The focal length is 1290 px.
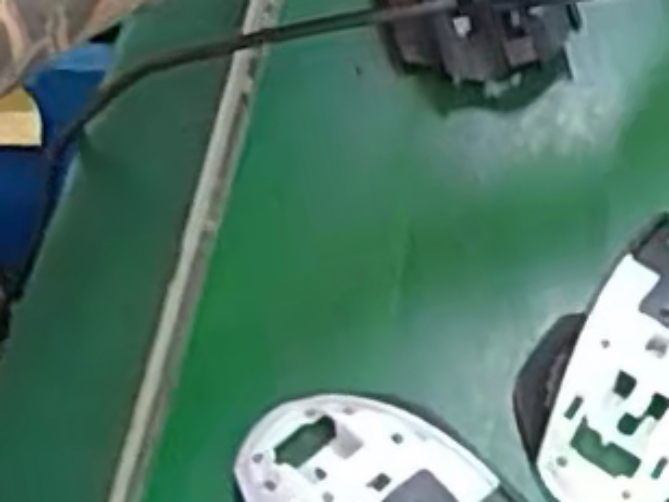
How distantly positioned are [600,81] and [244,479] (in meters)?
0.222

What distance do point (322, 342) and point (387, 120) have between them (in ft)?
0.308

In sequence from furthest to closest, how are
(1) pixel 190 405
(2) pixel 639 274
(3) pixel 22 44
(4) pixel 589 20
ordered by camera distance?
(4) pixel 589 20
(1) pixel 190 405
(2) pixel 639 274
(3) pixel 22 44

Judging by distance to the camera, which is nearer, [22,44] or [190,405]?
[22,44]

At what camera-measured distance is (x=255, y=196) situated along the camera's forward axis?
50.1 centimetres

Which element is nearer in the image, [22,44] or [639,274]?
[22,44]

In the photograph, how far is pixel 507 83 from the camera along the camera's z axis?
51.1 centimetres

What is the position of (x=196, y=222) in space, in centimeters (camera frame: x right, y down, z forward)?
(-5.0, -1.0, 47.6)

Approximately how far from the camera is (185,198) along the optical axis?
47.6 centimetres

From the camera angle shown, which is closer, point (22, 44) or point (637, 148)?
point (22, 44)

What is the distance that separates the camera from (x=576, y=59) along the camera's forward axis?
0.515 meters

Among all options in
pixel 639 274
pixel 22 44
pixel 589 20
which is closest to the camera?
pixel 22 44

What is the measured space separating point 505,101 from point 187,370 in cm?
16.4

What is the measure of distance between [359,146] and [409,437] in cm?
15.2

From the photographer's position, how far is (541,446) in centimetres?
41.3

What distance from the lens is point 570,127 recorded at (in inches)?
20.24

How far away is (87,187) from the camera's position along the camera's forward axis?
0.482m

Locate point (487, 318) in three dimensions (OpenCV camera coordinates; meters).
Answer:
(0.059, 0.026, 0.492)

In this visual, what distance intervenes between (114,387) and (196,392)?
4.2cm

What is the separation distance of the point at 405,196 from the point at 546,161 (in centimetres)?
5.9

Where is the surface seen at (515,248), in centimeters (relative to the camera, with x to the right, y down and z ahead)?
(7.2, -0.1, 50.4)

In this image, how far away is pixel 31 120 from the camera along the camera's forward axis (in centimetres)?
80.1

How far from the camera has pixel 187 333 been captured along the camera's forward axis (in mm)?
472
